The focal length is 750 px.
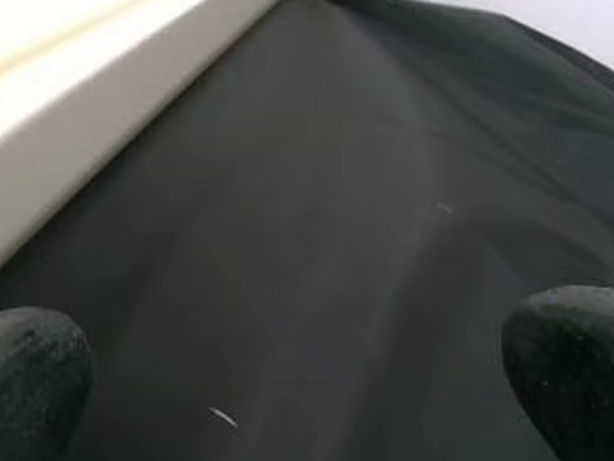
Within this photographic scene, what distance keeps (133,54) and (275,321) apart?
0.089 metres

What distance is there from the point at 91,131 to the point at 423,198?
0.115 m

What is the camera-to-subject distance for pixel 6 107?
15.5 cm

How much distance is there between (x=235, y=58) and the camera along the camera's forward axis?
1.112 feet

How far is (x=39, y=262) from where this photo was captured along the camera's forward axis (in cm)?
16.0

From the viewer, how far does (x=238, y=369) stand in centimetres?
15.2

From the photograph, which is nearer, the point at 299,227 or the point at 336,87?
the point at 299,227

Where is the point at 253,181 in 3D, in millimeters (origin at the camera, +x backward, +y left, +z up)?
(-230, 17, 15)

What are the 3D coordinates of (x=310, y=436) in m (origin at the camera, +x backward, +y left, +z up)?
(-0.141, -0.001, -0.039)

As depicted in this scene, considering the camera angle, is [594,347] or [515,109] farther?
[515,109]

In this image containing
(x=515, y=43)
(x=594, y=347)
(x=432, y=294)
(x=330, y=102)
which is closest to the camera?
(x=594, y=347)

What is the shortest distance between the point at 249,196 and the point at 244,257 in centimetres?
3.4

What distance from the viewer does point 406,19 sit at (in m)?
0.481

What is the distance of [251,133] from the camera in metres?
0.263

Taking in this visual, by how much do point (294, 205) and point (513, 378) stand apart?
12.7cm

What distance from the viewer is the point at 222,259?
7.39 inches

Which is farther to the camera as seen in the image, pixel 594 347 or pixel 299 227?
pixel 299 227

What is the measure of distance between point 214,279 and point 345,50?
0.253 meters

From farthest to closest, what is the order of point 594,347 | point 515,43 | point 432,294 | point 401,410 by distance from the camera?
point 515,43
point 432,294
point 401,410
point 594,347

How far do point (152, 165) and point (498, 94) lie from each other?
9.67 inches

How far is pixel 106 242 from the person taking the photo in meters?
0.176

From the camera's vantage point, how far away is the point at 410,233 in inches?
8.94

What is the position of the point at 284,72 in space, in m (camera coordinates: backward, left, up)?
(-0.340, 0.010, 0.071)
